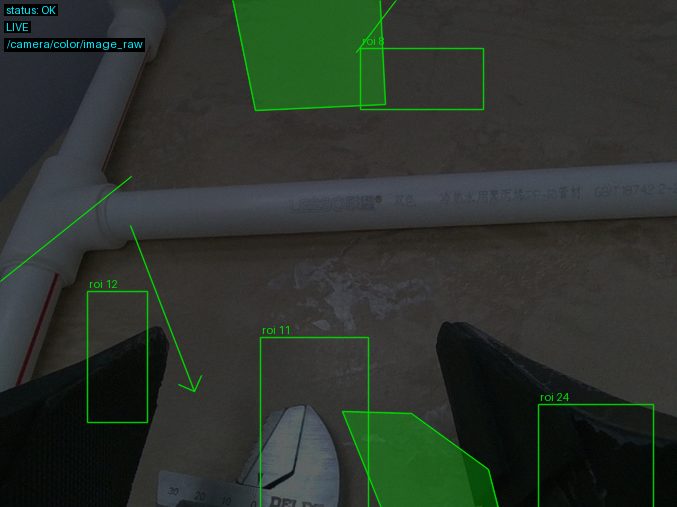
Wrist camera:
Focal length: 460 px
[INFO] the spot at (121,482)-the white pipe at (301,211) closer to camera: The spot at (121,482).
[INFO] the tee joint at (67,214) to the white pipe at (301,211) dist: 4.6in.
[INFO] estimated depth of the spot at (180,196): 8.8in.
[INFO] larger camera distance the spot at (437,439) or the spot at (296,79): The spot at (296,79).
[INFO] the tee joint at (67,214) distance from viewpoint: 8.8in.
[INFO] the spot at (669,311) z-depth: 7.9in.
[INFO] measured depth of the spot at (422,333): 8.1in.
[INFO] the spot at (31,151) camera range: 11.8in.
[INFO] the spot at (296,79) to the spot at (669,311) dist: 9.9in.
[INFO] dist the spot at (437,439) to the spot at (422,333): 1.8in.
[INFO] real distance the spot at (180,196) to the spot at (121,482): 5.7in.
